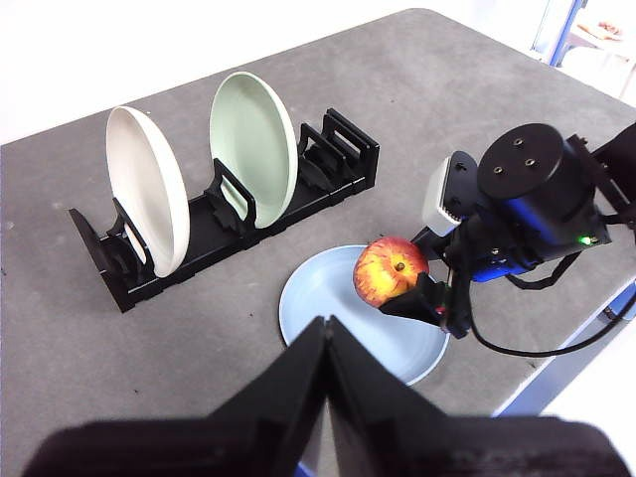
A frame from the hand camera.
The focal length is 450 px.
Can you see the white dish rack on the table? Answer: There is a dish rack, but it's black.
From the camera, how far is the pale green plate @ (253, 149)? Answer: 24.1 in
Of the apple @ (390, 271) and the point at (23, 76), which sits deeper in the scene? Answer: the point at (23, 76)
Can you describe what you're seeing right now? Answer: A black robot arm holds a red and yellow apple over a light blue plate on a grey table, near a rack with two upright plates.
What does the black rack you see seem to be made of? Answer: It looks like plastic.
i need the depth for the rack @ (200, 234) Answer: 24.6 in
